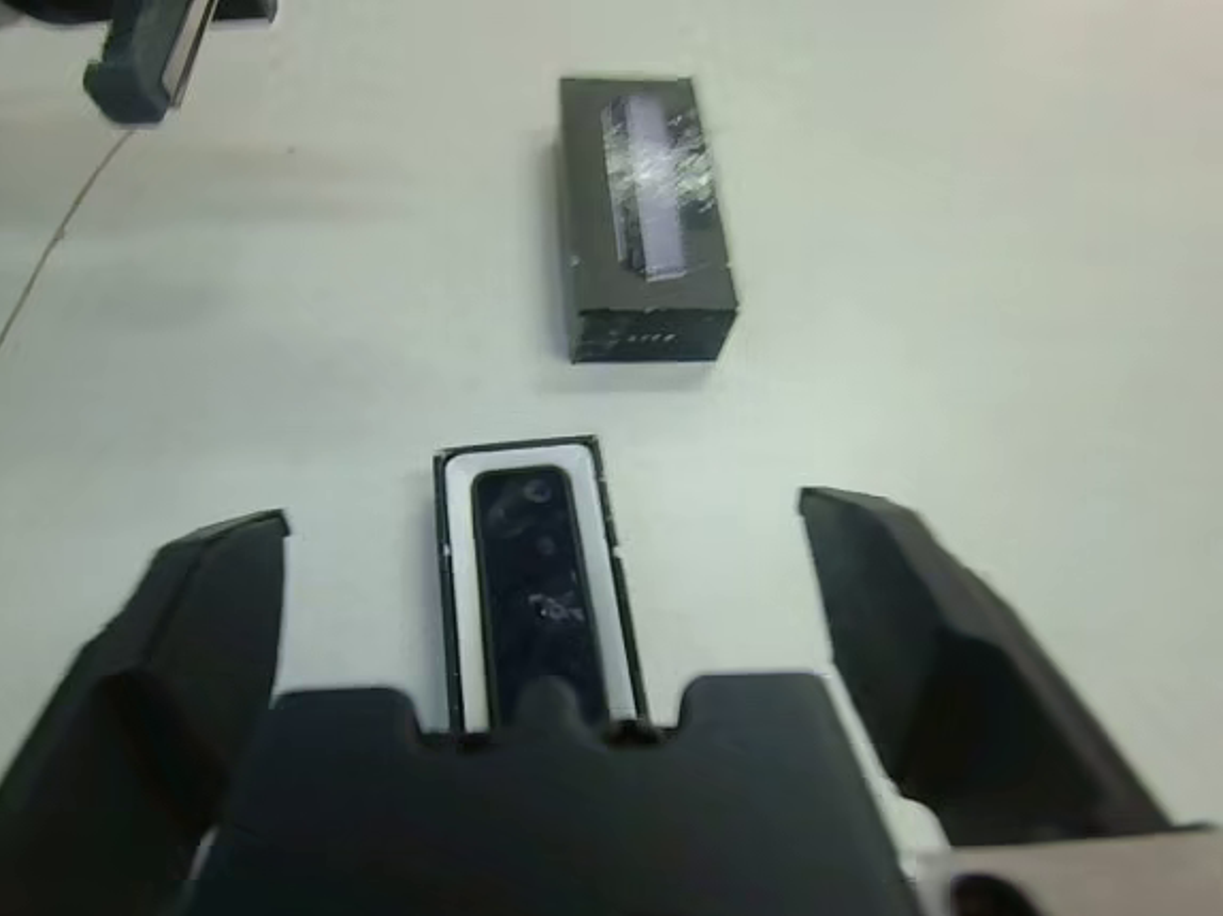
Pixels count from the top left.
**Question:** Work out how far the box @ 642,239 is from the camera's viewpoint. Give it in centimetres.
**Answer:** 21.2 cm.

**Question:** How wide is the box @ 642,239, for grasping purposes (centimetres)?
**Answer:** 5.4 cm.

